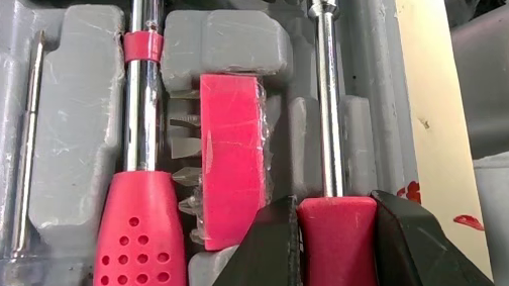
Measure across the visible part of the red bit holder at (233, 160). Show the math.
True span ≈ 1.5 cm
Edges: (201, 162), (264, 160)
Span in pixels = sqrt((264 - 201)^2 + (162 - 160)^2) = 63 px
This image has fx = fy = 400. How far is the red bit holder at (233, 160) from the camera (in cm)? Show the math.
Distance from the camera = focal length * true span / span in pixels = 400 * 1.5 / 63 = 9.5 cm
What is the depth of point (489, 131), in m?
0.26
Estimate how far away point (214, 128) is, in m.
0.10
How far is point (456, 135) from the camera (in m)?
0.13
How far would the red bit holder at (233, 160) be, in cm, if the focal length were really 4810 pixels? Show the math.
Distance from the camera = focal length * true span / span in pixels = 4810 * 1.5 / 63 = 114.5 cm
